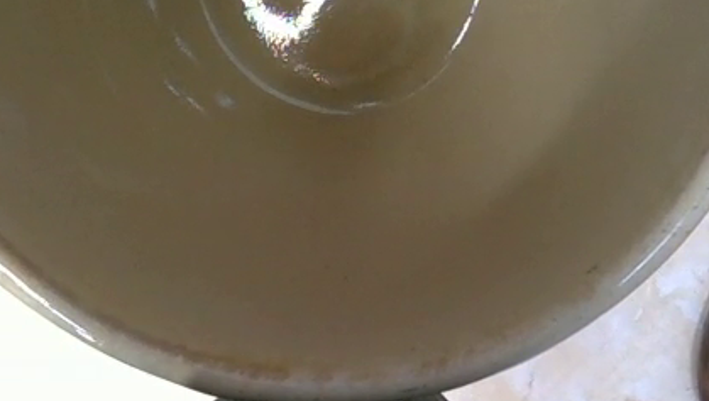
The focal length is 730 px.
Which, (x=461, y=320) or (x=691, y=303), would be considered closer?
(x=461, y=320)

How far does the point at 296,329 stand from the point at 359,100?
0.210 feet

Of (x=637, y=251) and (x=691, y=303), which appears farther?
(x=691, y=303)

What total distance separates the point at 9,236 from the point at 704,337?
0.531 feet

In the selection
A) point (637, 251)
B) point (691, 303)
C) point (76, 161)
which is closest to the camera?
point (637, 251)

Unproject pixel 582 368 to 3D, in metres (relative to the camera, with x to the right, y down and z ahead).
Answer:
(0.058, 0.043, 0.182)

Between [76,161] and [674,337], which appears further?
[674,337]

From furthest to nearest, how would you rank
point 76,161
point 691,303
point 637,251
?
point 691,303
point 76,161
point 637,251

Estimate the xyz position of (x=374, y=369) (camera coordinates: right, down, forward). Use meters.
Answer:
(0.002, 0.017, 0.073)

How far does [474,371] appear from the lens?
0.071m

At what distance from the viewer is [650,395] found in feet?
0.603

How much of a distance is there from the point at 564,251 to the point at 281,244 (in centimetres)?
3.6

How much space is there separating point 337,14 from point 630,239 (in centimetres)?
8.4

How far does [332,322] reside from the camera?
0.260 feet

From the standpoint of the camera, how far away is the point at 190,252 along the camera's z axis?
0.285 ft

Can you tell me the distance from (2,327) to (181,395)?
0.161 ft

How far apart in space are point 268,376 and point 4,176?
36 mm

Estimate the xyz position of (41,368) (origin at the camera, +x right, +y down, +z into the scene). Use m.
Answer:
(-0.083, 0.044, 0.191)

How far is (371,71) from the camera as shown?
0.445ft

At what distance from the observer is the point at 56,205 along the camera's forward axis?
8.2 cm

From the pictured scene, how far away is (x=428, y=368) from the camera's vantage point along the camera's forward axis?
71 millimetres

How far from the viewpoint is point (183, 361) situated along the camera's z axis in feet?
0.239

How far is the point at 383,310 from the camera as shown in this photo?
0.079m
